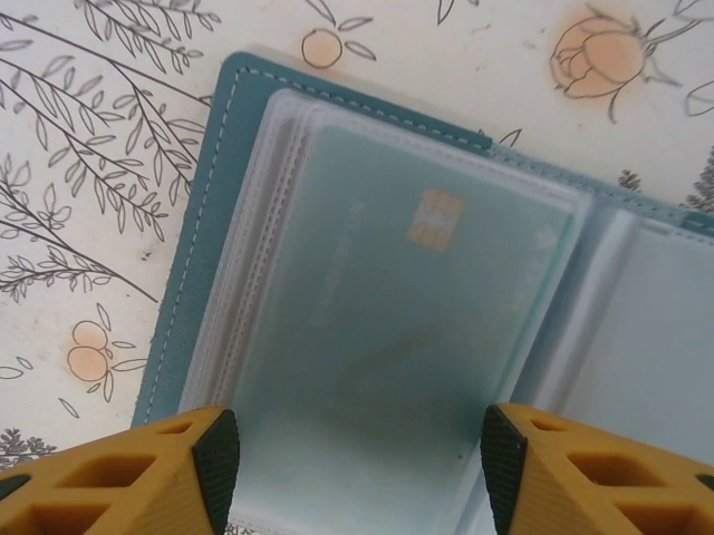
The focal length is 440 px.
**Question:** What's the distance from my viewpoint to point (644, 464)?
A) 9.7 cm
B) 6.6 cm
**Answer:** B

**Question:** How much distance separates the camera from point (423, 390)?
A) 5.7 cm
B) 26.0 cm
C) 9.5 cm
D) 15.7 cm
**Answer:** C

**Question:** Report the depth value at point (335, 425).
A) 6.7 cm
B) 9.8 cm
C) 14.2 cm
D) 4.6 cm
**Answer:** B

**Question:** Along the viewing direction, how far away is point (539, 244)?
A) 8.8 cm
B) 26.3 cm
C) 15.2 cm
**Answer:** A

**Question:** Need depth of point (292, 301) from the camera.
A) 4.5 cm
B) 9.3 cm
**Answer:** B

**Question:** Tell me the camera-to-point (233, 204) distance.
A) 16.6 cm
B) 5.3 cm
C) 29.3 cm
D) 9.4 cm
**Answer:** D

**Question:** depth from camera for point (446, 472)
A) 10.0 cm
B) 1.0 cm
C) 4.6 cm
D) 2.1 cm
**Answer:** A

